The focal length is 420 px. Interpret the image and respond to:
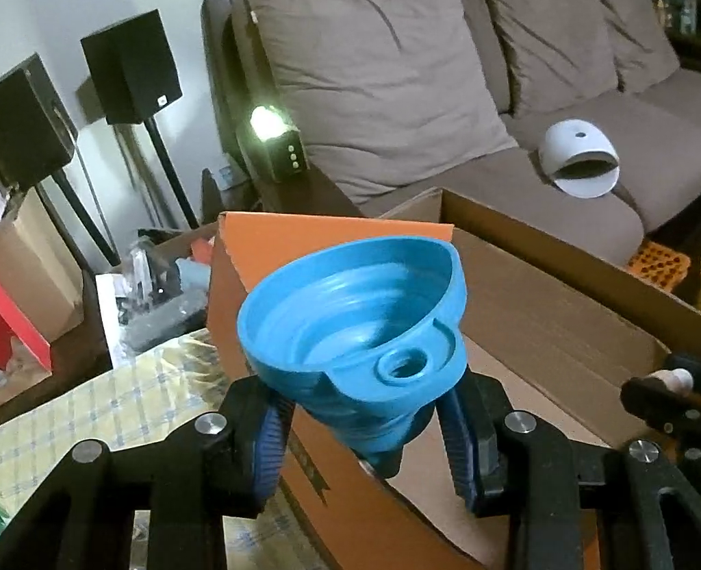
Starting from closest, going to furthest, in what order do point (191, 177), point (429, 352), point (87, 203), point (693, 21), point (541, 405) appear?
point (429, 352), point (541, 405), point (87, 203), point (191, 177), point (693, 21)

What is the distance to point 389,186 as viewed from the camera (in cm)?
86.7

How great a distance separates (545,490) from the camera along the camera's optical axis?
2.43 inches

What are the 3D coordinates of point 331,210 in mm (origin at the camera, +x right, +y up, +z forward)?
(-27, 105, 593)

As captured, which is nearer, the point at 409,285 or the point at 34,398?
the point at 409,285

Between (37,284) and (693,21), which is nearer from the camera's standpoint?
(37,284)

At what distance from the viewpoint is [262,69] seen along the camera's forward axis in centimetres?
84.2

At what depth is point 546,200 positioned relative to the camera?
768 millimetres

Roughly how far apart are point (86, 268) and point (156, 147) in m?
0.368

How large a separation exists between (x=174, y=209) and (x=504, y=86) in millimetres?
1005

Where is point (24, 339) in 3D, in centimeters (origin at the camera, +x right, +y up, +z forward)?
(-59.7, -12.0, 60.4)

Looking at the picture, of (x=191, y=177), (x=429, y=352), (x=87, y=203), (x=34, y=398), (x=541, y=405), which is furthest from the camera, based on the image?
(x=191, y=177)

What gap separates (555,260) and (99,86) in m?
0.926

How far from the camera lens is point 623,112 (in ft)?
3.308

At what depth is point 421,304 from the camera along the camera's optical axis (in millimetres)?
124

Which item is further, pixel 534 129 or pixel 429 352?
pixel 534 129

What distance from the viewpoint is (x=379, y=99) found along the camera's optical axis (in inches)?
32.68

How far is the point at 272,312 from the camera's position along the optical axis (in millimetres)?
117

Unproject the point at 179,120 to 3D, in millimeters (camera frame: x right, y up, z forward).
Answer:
(-463, 426, 1002)

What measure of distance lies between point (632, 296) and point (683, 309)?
0.156 ft

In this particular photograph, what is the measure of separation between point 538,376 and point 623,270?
0.121 meters

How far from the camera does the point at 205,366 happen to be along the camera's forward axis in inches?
14.86

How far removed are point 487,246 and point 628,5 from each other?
4.985 ft
